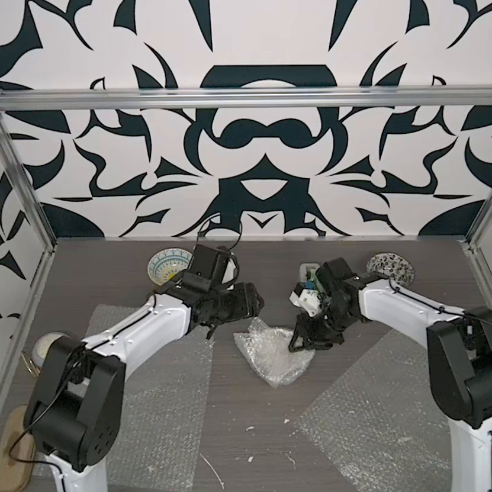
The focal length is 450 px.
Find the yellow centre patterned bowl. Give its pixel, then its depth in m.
(164, 264), 1.133 m
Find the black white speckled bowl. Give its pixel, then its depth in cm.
(394, 266), 113.3 cm
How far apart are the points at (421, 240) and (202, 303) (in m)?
0.807
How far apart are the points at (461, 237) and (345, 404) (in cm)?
65.6
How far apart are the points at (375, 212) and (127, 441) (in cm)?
84.0
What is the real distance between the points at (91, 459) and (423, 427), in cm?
66.0
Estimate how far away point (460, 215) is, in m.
1.216
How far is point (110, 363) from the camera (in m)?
0.505
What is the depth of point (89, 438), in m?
0.488
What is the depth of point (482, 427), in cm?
57.8
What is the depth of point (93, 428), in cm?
48.9
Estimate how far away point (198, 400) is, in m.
0.930
